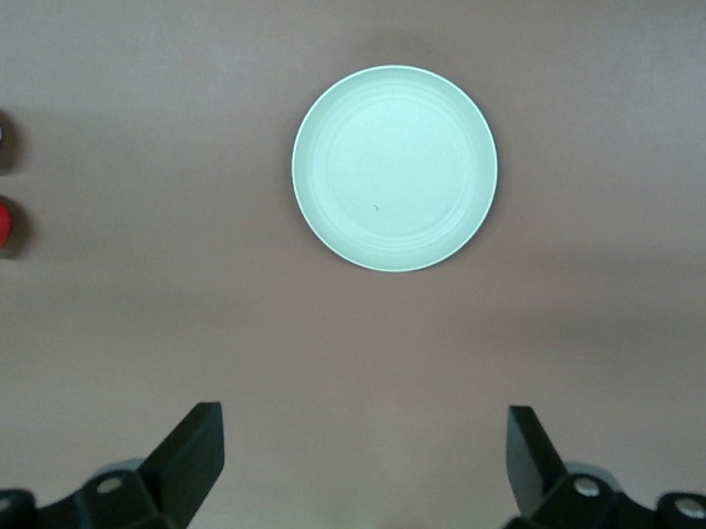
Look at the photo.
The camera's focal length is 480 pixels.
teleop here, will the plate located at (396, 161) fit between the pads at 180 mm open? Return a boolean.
False
